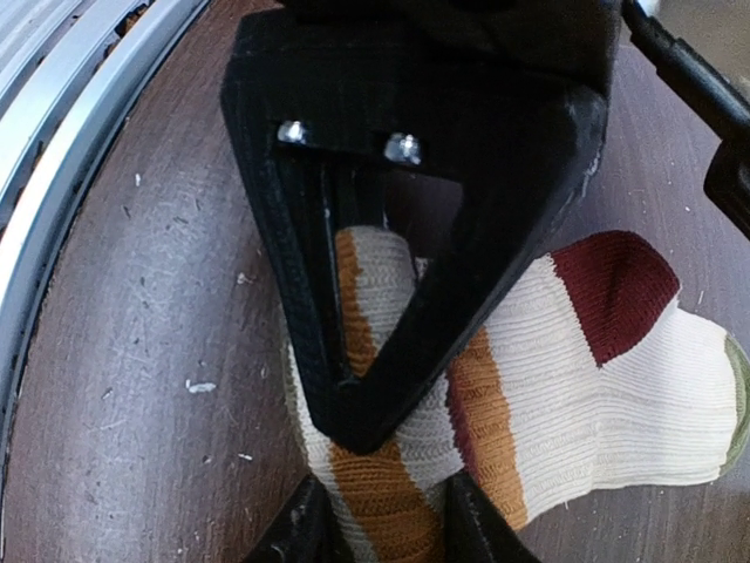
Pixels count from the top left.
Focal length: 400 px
If the hand keeps moving straight where it points, how far until the fingertips are level with the sock at (x=590, y=386) (centimeters)? Round it. Spell it out. -> four centimetres
Which way must you shift to be aligned with the sock at (x=590, y=386): left or right? -> right
